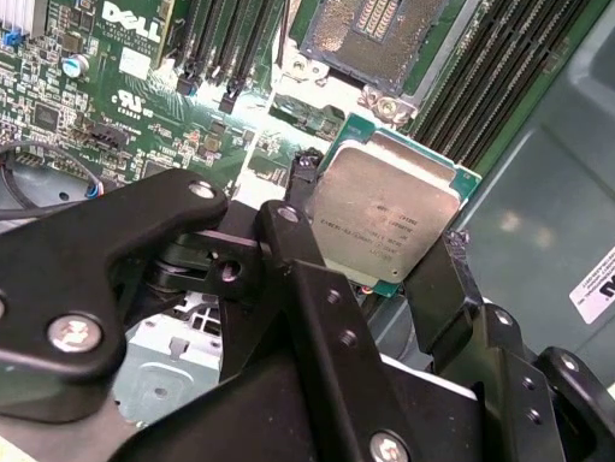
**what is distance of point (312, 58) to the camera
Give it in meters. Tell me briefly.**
The estimated depth of point (312, 58) from the camera is 0.221 m.

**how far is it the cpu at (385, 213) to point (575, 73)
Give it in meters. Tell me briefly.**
Measured in 3D, the distance from the cpu at (385, 213) to point (575, 73) is 0.138 m.

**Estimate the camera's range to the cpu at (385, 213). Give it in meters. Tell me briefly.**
The depth of the cpu at (385, 213) is 0.146 m.

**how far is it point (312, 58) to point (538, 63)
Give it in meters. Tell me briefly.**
A straight line from point (312, 58) to point (538, 63) would be 0.106 m long.

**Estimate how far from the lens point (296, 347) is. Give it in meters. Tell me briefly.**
Point (296, 347) is at a depth of 0.080 m.

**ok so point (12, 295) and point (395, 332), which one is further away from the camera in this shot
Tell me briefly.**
Out of point (12, 295) and point (395, 332), the one further from the camera is point (395, 332).

